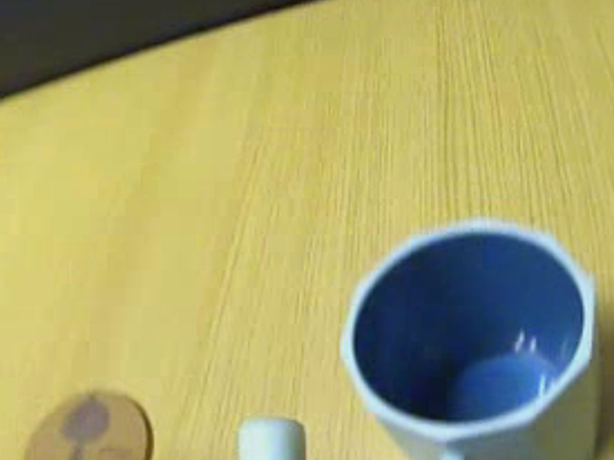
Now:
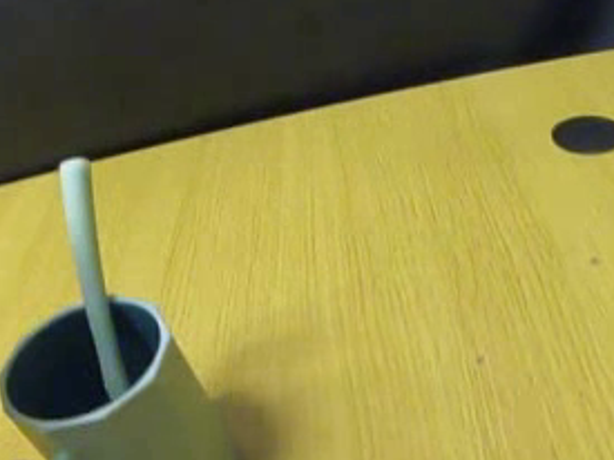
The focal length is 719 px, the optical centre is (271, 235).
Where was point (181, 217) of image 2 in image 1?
[442, 78]
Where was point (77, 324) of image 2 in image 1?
[431, 251]
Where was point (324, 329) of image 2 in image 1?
out of view
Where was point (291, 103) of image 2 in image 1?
out of view
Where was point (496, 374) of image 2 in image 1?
out of view
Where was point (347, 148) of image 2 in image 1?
out of view
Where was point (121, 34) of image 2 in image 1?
out of view
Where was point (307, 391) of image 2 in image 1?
out of view
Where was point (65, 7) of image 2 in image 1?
out of view
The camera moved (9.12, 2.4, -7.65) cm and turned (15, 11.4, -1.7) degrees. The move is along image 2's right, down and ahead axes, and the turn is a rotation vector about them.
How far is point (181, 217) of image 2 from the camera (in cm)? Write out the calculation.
In image 1: (442, 78)
Lens distortion: too large to triangulate
Estimated depth ≈ 53.7 cm
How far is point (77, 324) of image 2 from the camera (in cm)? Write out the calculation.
In image 1: (431, 251)
Lens distortion: too large to triangulate
Estimated depth ≈ 30.8 cm
